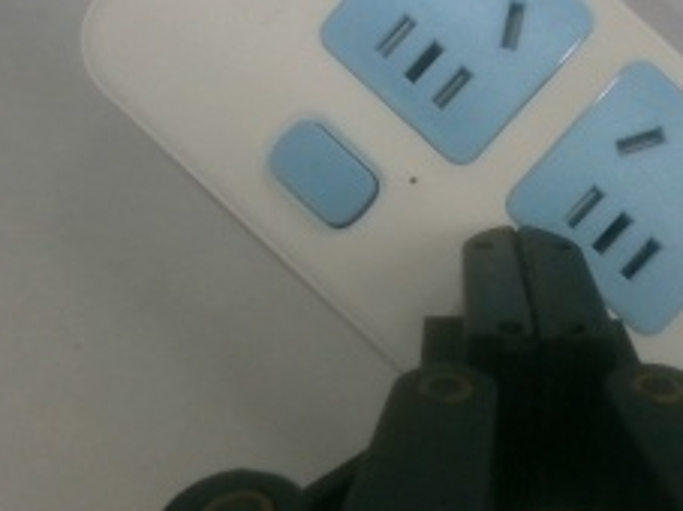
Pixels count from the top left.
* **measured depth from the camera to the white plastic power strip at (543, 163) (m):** 0.10
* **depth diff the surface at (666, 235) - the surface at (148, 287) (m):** -0.05
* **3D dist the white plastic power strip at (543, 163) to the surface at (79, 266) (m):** 0.10
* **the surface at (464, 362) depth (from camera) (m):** 0.08
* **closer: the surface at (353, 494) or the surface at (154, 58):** surface at (353, 494)
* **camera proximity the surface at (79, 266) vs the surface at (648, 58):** surface at (648, 58)
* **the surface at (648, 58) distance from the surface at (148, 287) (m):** 0.11
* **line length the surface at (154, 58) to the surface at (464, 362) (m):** 0.08
